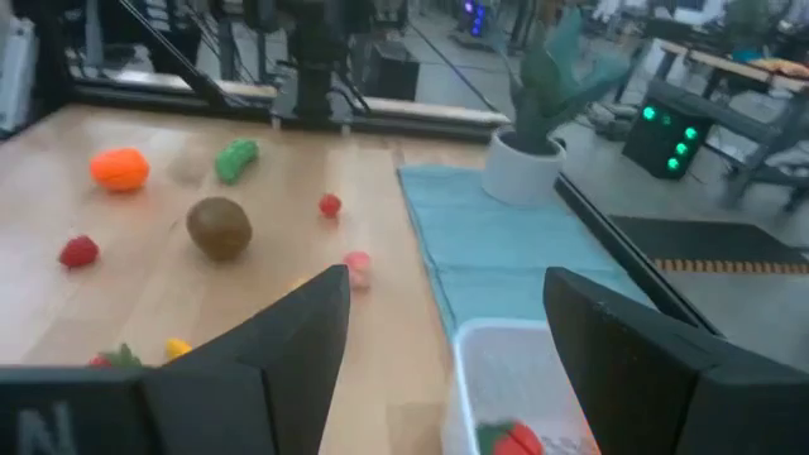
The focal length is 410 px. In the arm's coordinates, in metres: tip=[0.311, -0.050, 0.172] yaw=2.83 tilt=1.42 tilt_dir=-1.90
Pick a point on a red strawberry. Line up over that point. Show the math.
Red strawberry: at (80, 252)
Where the gripper would land: below the picture
Gap right in the picture ≈ -0.254 m
Gap up in the picture ≈ 0.192 m
Picture right, in the arm's axes = (cos(yaw), sin(yaw)) = (cos(2.83), sin(2.83)) = (-0.952, 0.307)
Picture up, in the arm's axes = (-sin(yaw), cos(yaw)) = (-0.307, -0.952)
Move = gap right × picture right + gap up × picture up = -0.254 × (-0.952, 0.307) + 0.192 × (-0.307, -0.952) = (0.183, -0.261) m
Goal = tip + move = (0.311, -0.050) + (0.183, -0.261) = (0.494, -0.311) m
Distance to move = √(0.183² + (-0.261)²) = 0.319 m
Already lined up (within 0.02 m)? 0.319 ≥ 0.02, so no
